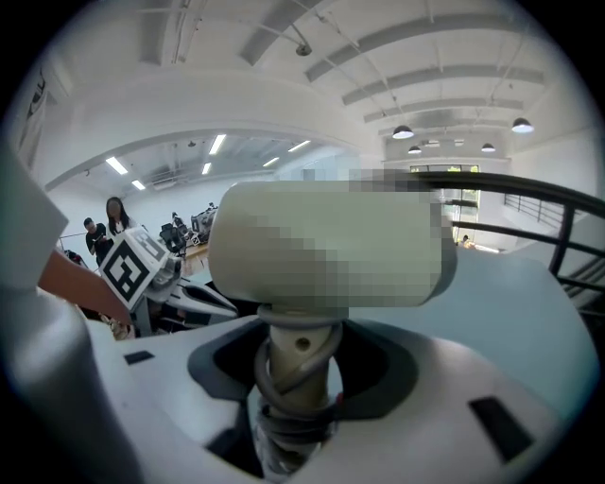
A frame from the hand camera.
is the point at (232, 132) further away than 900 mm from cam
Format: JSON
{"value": true}
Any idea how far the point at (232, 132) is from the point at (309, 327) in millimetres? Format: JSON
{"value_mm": 2668}
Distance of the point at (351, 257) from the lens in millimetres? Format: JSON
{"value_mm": 70}
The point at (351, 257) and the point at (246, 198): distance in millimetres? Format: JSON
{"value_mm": 64}
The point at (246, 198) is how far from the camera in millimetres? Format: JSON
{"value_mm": 73}
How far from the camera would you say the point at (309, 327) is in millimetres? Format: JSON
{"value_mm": 73}
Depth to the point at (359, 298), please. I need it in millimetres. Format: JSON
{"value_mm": 71}
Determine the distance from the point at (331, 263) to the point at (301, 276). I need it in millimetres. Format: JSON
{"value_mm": 17}
